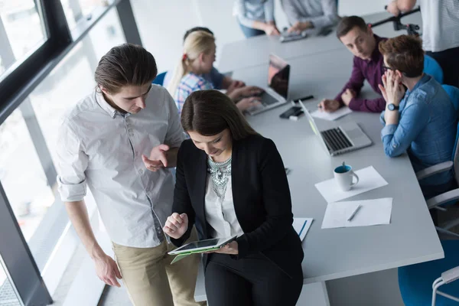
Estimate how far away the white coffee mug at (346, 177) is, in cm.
246.5
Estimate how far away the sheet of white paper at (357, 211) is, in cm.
229.9
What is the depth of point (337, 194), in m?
2.514
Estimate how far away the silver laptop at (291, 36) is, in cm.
471.9
